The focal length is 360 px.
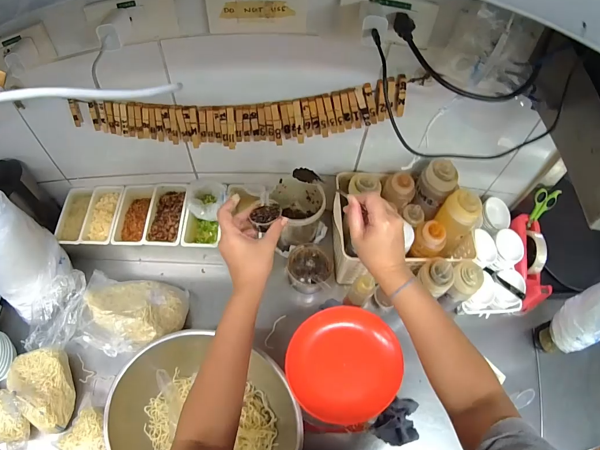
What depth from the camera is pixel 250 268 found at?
46.0cm

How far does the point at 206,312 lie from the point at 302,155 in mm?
345

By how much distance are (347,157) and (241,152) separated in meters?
0.193

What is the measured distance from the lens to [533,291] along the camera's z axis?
0.609 metres

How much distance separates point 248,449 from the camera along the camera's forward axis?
0.490 metres

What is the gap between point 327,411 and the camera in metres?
0.437

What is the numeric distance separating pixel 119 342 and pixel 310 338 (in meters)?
0.324

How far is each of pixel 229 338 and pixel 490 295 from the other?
1.671 feet

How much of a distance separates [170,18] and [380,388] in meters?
0.564

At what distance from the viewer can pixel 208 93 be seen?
500 millimetres

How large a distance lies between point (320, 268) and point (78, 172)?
55.9cm

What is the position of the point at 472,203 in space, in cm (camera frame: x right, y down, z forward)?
(28.7, -4.2, 54.1)

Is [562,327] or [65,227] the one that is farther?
[65,227]

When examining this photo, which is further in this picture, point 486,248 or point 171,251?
point 171,251

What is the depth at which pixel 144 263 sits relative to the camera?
68.9 cm

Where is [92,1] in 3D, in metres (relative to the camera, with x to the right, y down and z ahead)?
(-0.248, -0.293, 0.322)

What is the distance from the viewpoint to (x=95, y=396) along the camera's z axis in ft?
1.746

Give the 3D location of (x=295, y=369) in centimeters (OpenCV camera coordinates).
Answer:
(-0.5, 19.5, 45.2)

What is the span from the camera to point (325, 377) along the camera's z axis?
44.7cm

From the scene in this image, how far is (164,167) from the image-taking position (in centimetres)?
69.2
